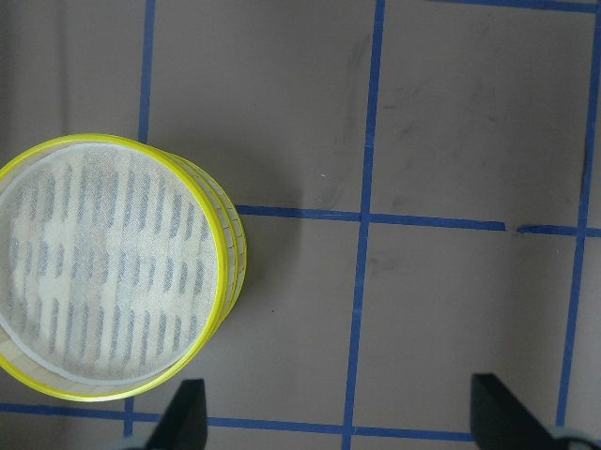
Prompt: In this picture, how far from the camera is the point at [42, 148], in centimeters? A rough figure will do. Digits only.
Response: 34

Prompt: please estimate depth for the point at [539, 25]
In centimeters, please. A rough figure will do. Digits only.
Response: 46

Prompt: Find out if the point at [56, 44] is farther than 25 centimetres from the camera
Response: yes

Prompt: What's the camera's distance to the point at [575, 79], in centimeters? A rough figure will do. Digits only.
Response: 46

Prompt: Which of the point at [470, 128] and the point at [497, 431] is at the greater distance from the camera?
Response: point at [470, 128]

Prompt: what depth is the point at [537, 254] at
In centimeters, please. A rough figure will do. Digits only.
Response: 47

Prompt: How distant is the point at [575, 79] from the point at [539, 25], in centimeters? A rough figure will do. Digits only.
Response: 7

